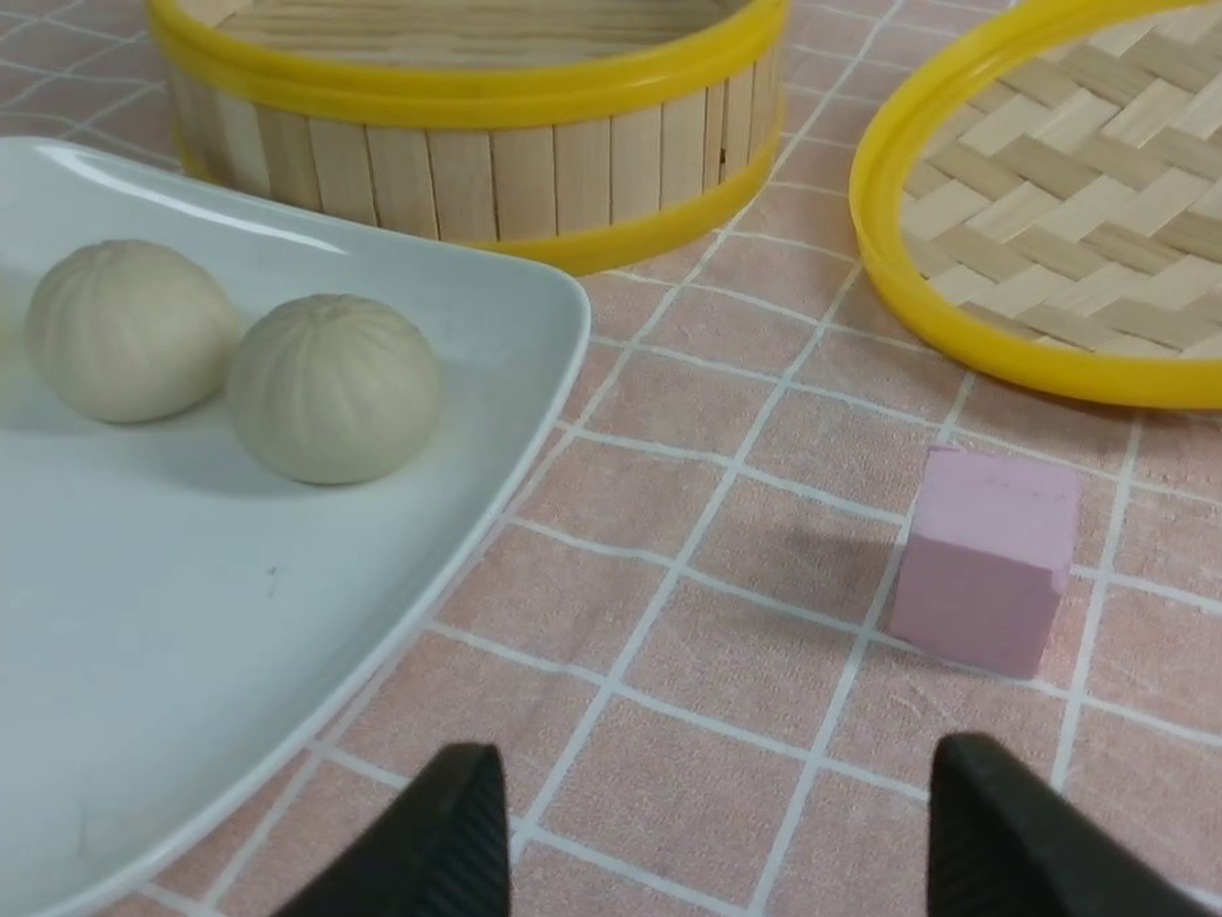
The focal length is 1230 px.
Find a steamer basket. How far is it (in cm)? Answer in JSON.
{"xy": [546, 131], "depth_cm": 37.0}
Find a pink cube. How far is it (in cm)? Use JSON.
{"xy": [986, 565], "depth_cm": 26.6}
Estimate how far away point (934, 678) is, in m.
0.282
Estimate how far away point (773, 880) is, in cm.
24.2
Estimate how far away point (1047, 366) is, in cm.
34.4
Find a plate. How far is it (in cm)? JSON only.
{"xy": [87, 616], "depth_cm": 28.6}
